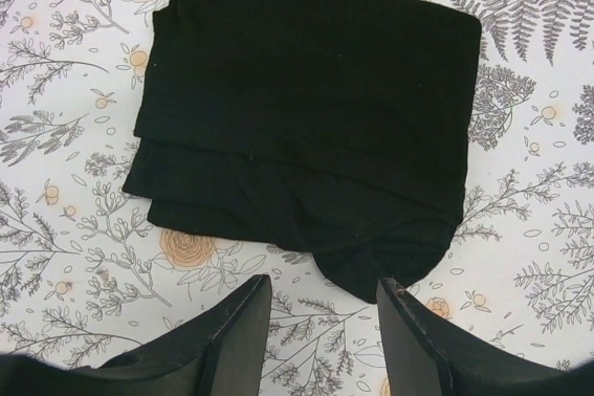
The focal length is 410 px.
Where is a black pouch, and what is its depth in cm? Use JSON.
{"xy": [304, 128], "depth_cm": 26.5}
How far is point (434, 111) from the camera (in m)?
0.260
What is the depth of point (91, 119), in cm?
29.6
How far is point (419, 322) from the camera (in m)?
0.099
